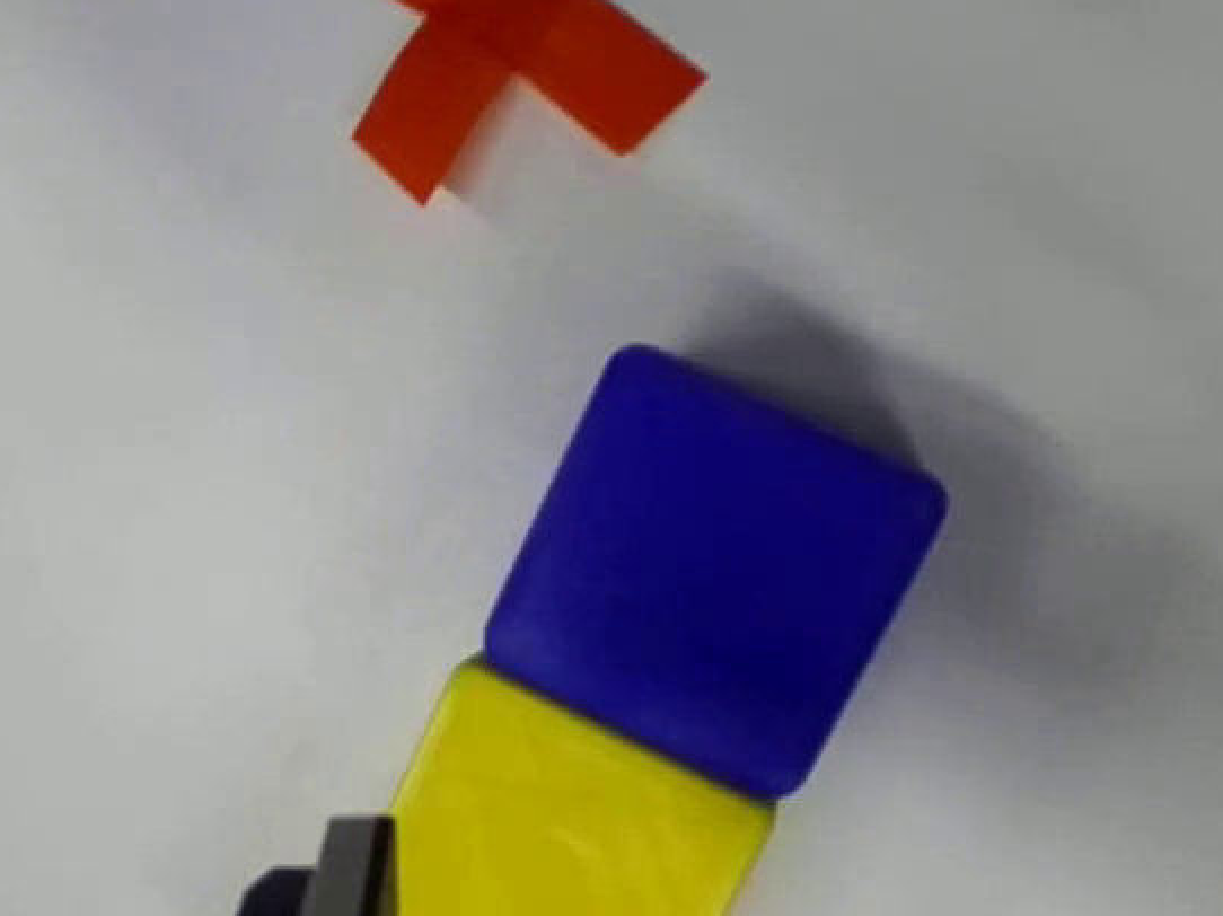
- If paint floods the photo upward from the bottom, does the yellow block @ (578, 847) stay clear of it longer than the blue block @ (727, 542)?
A: no
B: yes
- A: no
- With y measured downward from the top of the image, whose center has the lower y number, the yellow block @ (578, 847) or the blue block @ (727, 542)?
A: the blue block
B: the yellow block
- A: the blue block
